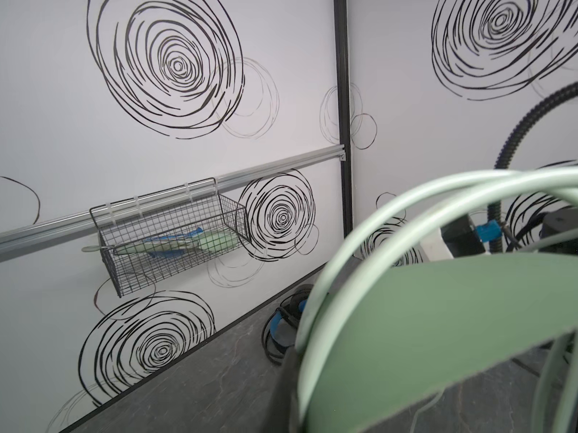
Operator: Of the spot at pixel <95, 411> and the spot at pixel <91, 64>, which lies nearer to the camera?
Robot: The spot at pixel <91, 64>
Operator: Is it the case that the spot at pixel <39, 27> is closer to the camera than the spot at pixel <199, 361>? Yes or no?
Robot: Yes
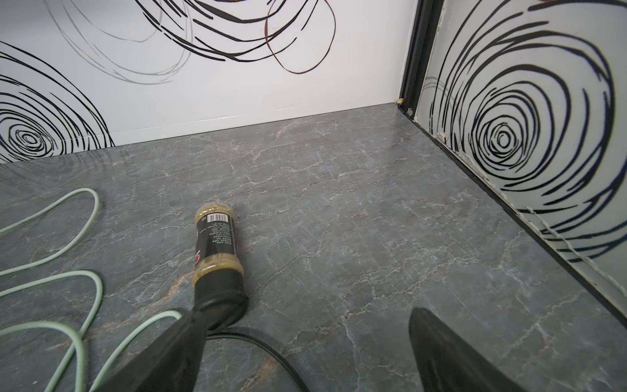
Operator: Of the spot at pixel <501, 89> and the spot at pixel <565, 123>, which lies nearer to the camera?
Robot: The spot at pixel <565, 123>
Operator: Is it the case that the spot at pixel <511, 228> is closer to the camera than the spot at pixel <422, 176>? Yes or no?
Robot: Yes
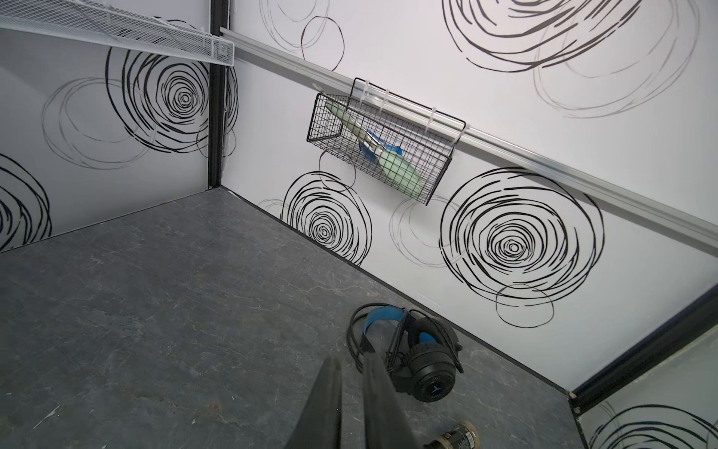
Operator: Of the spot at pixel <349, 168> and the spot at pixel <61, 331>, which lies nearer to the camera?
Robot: The spot at pixel <61, 331>
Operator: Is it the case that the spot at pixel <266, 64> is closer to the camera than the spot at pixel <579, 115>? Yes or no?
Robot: No
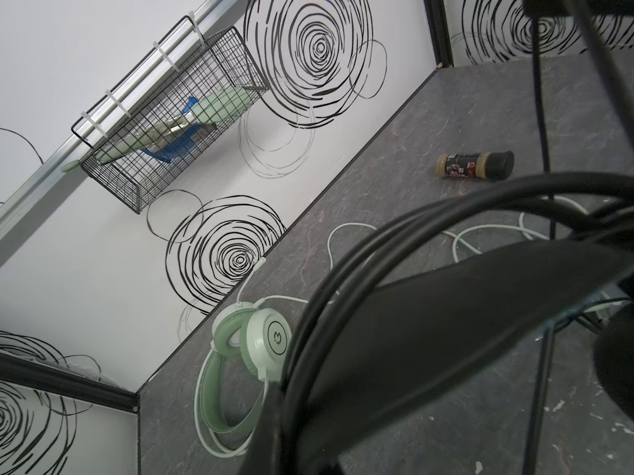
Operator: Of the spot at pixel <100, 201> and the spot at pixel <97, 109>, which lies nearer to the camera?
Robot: The spot at pixel <97, 109>
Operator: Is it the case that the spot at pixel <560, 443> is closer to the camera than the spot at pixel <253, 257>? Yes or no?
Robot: Yes
